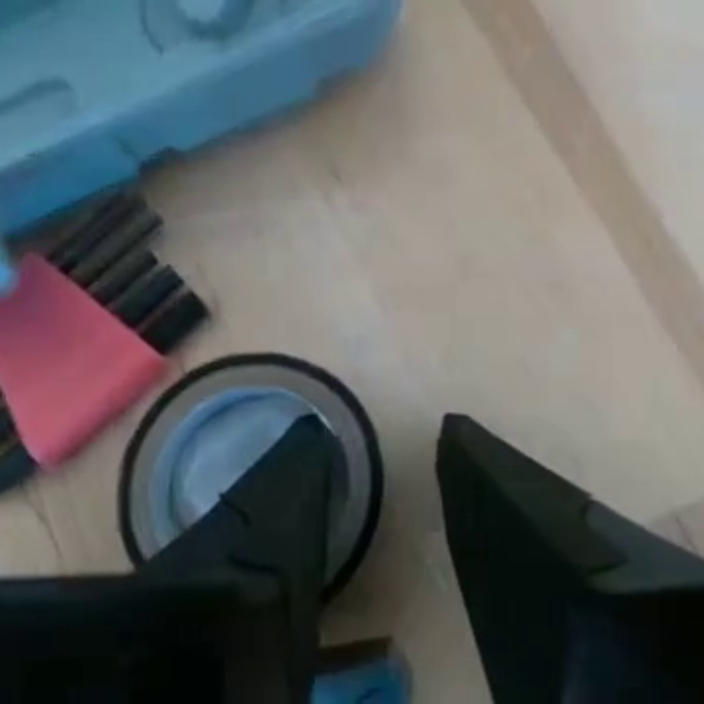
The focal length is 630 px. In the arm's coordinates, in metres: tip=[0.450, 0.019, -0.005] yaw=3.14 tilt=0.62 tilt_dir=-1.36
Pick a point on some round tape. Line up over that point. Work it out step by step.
Round tape: pixel (157, 458)
Spot straight below the gripper: (388, 458)
Offset right in the image ≈ -0.039 m
Offset up in the image ≈ 0.000 m
Image right, in the arm's axes = (cos(yaw), sin(yaw)) = (cos(3.14), sin(3.14)) = (-1.000, 0.002)
Image up, in the arm's axes = (-sin(yaw), cos(yaw)) = (-0.002, -1.000)
Move = offset right * image right + offset up * image up = -0.039 * (-1.000, 0.002) + 0.000 * (-0.002, -1.000) = (0.039, 0.000) m
Goal = tip + move = (0.450, 0.019) + (0.039, 0.000) = (0.489, 0.019) m
Distance to move = sqrt(0.039^2 + 0.000^2) = 0.039 m
Lined up to begin with (within 0.02 m)? 0.039 >= 0.02, so no
